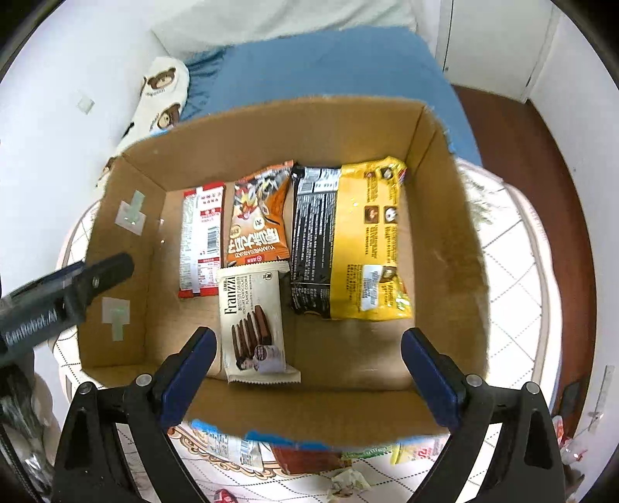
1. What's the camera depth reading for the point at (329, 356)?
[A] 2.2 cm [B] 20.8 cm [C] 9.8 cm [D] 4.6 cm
B
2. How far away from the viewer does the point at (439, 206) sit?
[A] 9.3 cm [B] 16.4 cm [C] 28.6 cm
B
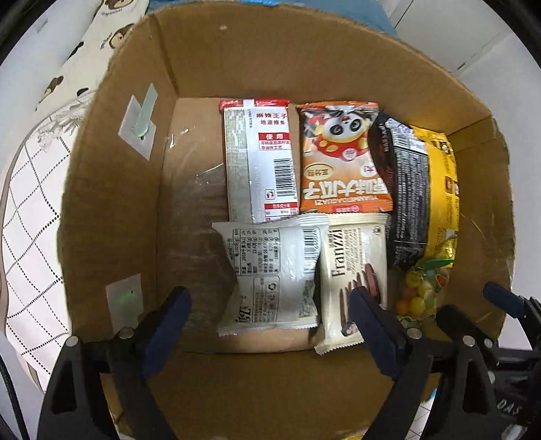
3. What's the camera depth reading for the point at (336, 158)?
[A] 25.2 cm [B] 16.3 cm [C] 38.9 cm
B
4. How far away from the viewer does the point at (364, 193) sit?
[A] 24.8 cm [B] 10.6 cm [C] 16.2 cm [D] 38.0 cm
C
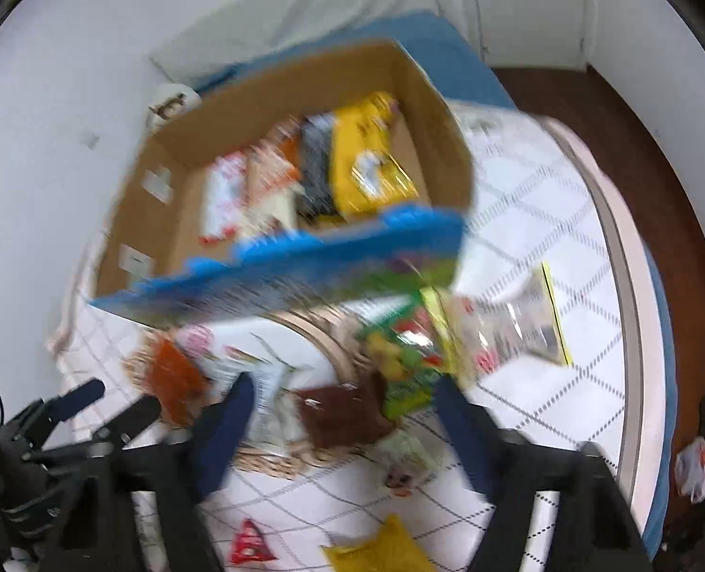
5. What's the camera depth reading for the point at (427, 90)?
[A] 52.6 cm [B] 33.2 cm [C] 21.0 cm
C
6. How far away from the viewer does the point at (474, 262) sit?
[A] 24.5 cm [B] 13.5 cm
A
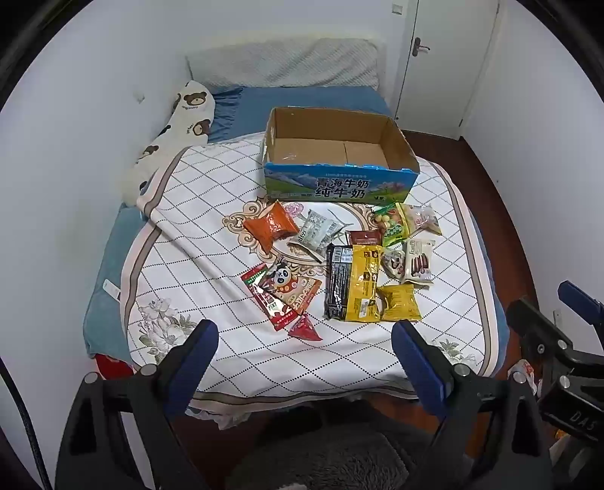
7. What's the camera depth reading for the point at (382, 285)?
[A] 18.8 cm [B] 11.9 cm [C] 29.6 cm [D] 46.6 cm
D
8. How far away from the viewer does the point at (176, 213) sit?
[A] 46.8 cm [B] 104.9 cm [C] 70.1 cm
A
